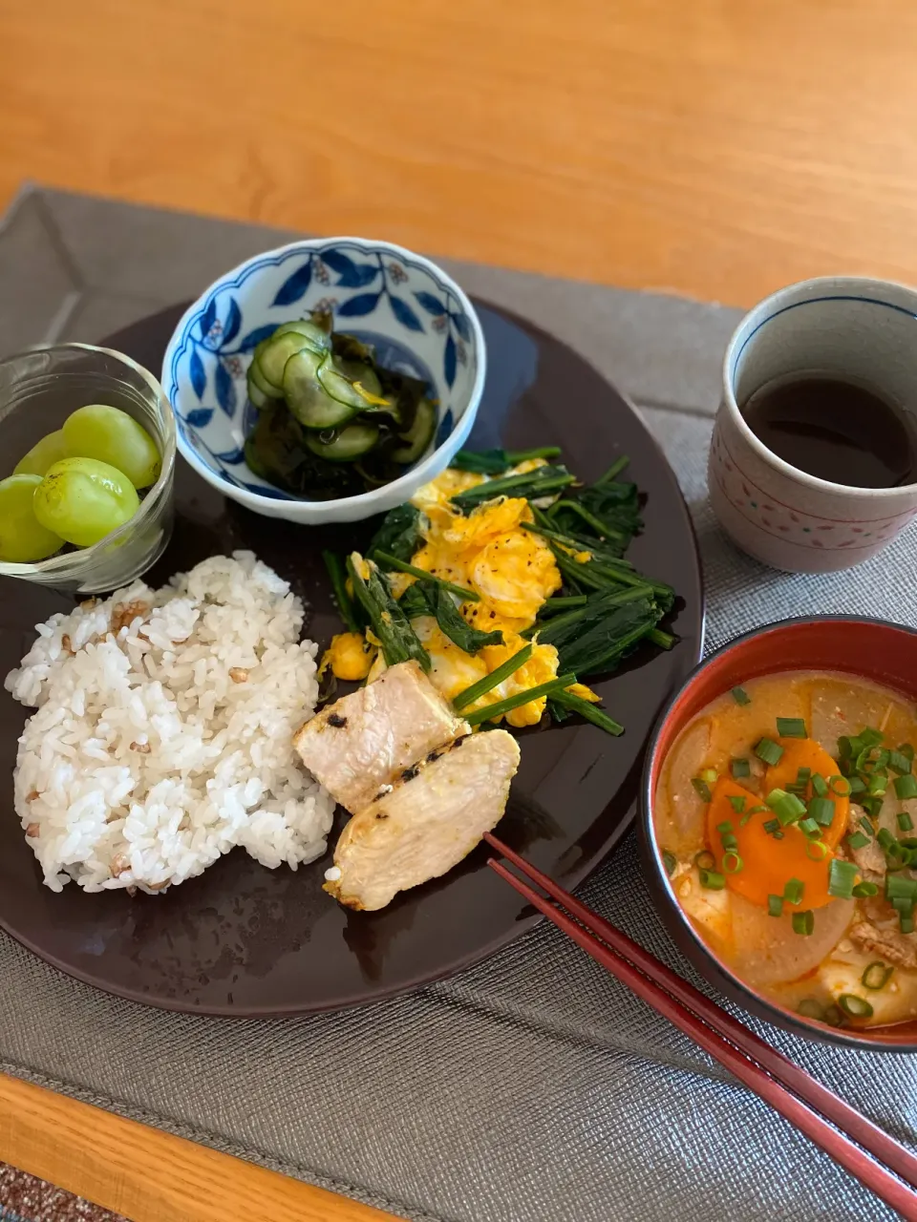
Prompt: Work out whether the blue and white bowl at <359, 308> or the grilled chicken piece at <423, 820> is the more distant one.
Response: blue and white bowl

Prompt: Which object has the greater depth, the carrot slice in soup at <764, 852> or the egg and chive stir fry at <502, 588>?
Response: egg and chive stir fry

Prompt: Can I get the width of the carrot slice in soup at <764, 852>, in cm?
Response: 4.3

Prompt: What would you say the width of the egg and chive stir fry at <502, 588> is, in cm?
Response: 11.1

